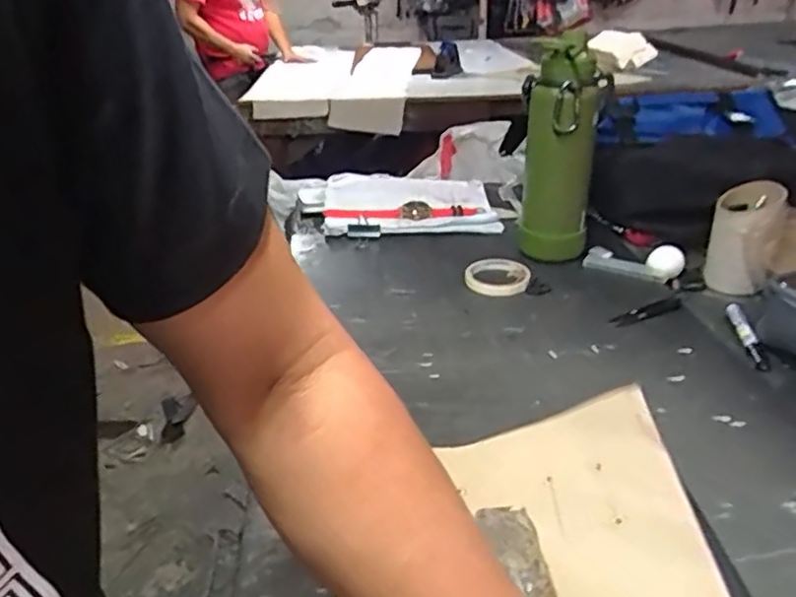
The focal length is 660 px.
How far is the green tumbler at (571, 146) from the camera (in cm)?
91.0
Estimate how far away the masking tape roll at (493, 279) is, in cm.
88.3
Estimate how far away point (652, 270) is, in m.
0.900
